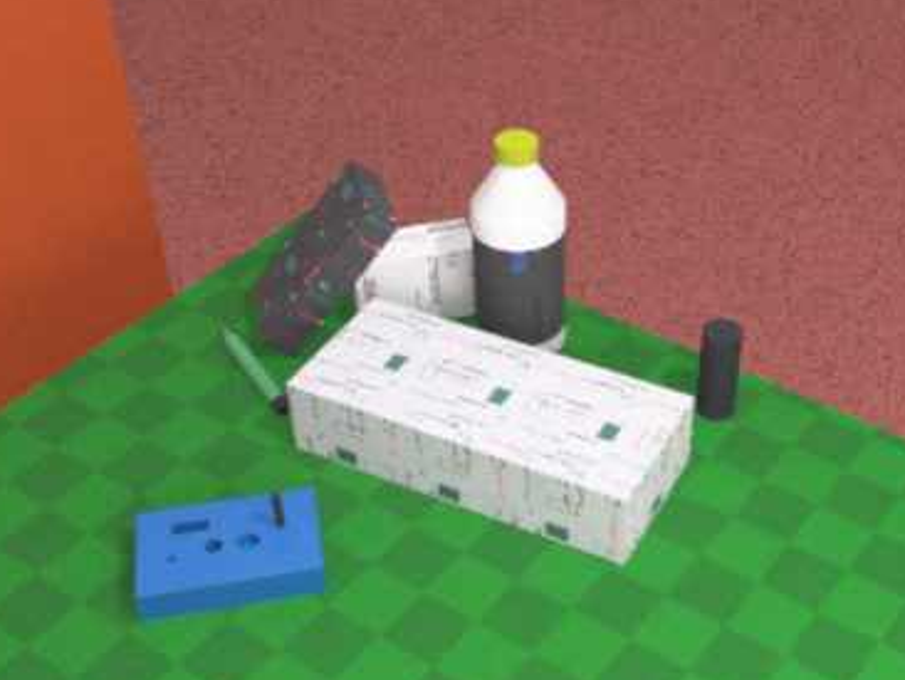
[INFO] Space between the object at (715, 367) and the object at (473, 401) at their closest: 5 centimetres
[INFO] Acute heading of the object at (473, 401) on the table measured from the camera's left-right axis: 30°
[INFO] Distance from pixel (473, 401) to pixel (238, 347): 22 centimetres
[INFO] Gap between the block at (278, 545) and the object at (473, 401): 5 centimetres
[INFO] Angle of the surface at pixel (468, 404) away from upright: 90°
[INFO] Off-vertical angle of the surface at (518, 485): 0°
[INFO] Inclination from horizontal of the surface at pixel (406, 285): 90°
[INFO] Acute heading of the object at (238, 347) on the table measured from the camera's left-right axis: 60°
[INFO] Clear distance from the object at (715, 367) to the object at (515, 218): 12 centimetres
